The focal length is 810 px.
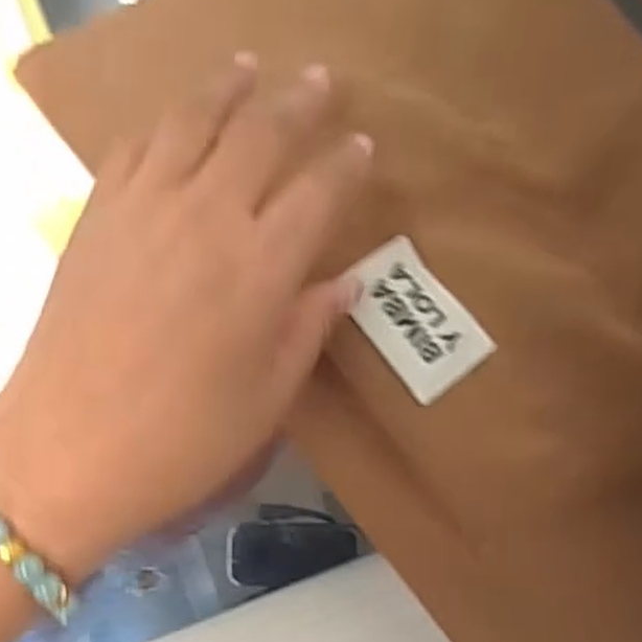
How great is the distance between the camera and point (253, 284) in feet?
0.753

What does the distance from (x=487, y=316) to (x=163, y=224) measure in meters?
0.152

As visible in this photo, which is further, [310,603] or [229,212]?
[310,603]

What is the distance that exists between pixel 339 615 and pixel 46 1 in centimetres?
27.9

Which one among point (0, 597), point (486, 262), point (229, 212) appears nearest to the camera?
point (0, 597)

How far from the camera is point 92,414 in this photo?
0.696 ft

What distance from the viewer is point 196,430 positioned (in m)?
0.222

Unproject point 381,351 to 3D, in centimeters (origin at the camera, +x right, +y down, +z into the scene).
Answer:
(2.3, 1.3, 31.4)

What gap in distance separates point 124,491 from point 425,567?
0.139m

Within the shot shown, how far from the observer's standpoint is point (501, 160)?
0.351 m

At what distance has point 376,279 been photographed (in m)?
0.324

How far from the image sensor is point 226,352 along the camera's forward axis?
0.226 metres

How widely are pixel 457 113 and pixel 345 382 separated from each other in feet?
0.414

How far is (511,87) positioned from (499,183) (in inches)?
1.61

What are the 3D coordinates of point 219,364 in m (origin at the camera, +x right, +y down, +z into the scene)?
(-0.028, 0.012, 0.225)

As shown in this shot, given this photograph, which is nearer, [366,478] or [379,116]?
[366,478]

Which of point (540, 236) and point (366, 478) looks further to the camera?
point (540, 236)

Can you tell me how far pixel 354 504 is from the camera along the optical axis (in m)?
0.308

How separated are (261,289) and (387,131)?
0.144 metres

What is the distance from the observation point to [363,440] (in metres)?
0.310

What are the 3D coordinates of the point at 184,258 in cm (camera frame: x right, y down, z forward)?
(-3.8, -1.6, 22.7)

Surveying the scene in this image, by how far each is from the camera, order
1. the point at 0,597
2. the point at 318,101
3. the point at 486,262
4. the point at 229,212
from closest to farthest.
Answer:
the point at 0,597 → the point at 229,212 → the point at 318,101 → the point at 486,262

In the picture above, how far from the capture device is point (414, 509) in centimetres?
30.7
